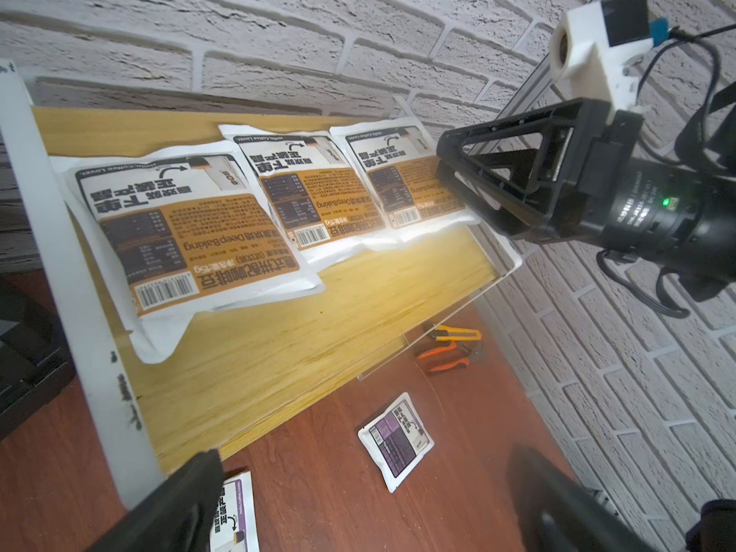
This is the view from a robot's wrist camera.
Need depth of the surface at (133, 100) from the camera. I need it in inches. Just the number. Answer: 12.9
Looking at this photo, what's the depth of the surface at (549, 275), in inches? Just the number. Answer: 26.0
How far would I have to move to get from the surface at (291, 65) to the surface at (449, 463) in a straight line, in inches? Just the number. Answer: 24.3
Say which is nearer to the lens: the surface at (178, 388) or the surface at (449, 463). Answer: surface at (178, 388)
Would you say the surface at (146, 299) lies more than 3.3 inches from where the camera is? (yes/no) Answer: Yes.
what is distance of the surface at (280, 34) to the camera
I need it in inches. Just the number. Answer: 13.4
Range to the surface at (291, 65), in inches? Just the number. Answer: 14.8
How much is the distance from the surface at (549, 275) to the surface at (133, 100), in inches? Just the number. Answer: 28.9
